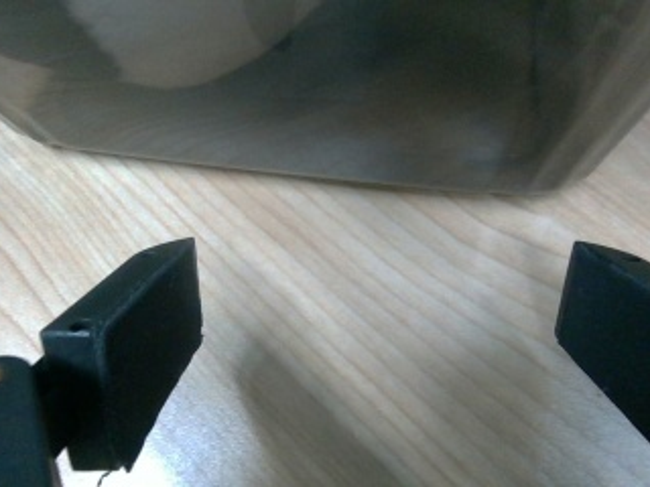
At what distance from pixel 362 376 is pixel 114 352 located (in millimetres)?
62

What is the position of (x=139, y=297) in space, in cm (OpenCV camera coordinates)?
(-2.9, 0.8, 7.0)

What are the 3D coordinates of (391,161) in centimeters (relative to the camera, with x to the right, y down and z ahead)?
(1.5, -1.9, 10.0)

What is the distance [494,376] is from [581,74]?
2.74 inches

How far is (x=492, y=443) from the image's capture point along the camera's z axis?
0.098 meters

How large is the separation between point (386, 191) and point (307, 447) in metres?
0.074

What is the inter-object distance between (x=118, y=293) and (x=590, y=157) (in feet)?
0.312

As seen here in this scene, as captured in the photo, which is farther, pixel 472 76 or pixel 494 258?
pixel 494 258

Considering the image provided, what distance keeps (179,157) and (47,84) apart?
0.040m

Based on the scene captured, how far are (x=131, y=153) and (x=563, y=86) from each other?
122mm

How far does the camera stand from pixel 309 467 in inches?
3.94

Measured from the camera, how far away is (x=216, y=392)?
110 millimetres

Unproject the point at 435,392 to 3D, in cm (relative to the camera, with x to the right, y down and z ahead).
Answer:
(2.7, 3.6, 10.5)

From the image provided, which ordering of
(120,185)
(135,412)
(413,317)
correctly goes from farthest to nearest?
(120,185), (413,317), (135,412)

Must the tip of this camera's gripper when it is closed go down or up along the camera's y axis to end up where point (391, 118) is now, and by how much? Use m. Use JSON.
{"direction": "up", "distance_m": 0.031}

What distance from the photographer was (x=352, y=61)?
0.243ft

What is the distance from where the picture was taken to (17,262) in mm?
136

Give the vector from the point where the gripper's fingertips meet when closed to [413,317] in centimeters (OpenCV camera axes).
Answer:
(1.2, 1.3, 0.2)

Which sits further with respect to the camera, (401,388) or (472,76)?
(401,388)

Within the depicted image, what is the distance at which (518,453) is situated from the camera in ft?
0.318

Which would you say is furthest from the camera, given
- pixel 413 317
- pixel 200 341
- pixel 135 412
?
pixel 413 317

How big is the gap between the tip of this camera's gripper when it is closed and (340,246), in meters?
0.017

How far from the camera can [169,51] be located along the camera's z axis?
0.081 meters

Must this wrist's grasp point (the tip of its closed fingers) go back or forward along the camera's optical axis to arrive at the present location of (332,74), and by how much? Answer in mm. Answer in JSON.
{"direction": "back", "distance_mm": 34}

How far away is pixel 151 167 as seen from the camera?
148 millimetres

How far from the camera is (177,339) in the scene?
0.081 meters

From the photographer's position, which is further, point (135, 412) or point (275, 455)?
point (275, 455)
